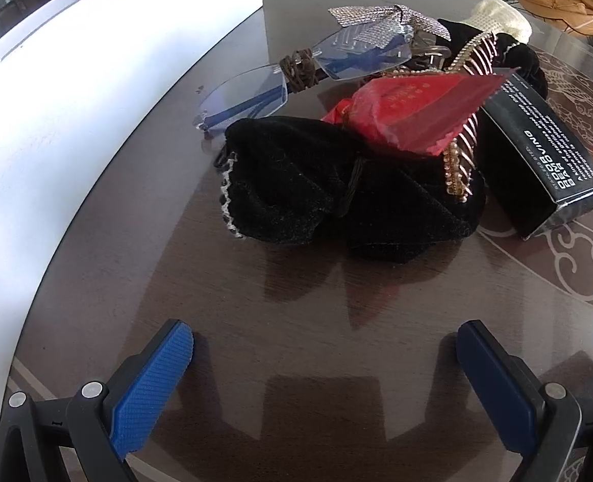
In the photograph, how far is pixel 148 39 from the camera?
174 millimetres

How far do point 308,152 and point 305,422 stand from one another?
10.3 cm

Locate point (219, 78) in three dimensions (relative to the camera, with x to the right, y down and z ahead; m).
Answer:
(-0.064, -0.130, 0.226)

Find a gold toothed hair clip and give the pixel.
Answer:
[463,144]

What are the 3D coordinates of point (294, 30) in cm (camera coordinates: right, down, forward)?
(-0.6, -20.9, 26.4)

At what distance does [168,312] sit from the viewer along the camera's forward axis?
0.447ft

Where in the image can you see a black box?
(540, 144)

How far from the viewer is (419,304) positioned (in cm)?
12.7

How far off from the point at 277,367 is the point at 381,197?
7.9 centimetres

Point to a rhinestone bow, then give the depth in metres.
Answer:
(376,19), 0.153 metres

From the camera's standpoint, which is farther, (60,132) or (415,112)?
(60,132)

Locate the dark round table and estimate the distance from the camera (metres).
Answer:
(330,328), 0.127 metres

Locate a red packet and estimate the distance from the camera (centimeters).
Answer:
[412,109], 7.5 centimeters

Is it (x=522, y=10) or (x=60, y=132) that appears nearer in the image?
(x=60, y=132)

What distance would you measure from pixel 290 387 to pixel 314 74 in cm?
15.3

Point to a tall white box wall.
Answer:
[50,124]

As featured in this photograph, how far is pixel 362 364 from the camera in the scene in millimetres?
118

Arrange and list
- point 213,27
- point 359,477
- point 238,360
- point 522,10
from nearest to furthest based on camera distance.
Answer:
point 359,477, point 238,360, point 213,27, point 522,10

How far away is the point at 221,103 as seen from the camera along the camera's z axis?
16.8 cm

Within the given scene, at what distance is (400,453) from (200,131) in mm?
210

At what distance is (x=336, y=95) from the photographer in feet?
0.661

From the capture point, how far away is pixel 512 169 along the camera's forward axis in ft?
0.415

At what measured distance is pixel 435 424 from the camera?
102 millimetres
